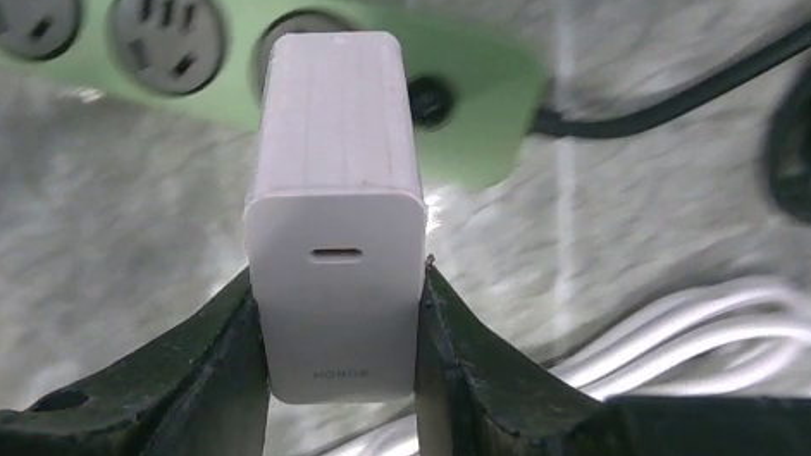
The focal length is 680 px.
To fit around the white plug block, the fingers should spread 2.8 centimetres.
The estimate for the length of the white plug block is 7.5 centimetres.
